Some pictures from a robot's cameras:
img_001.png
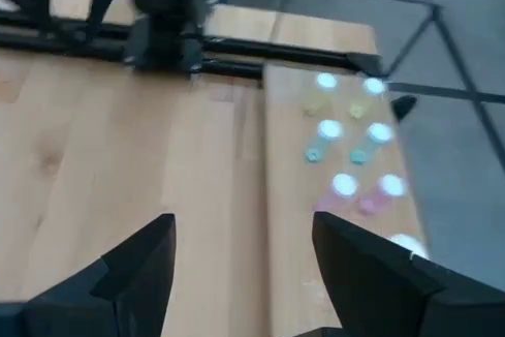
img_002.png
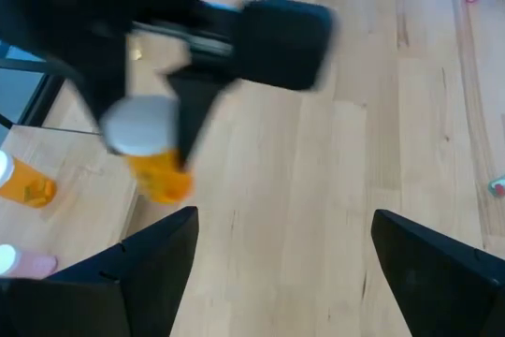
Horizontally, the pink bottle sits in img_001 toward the right.
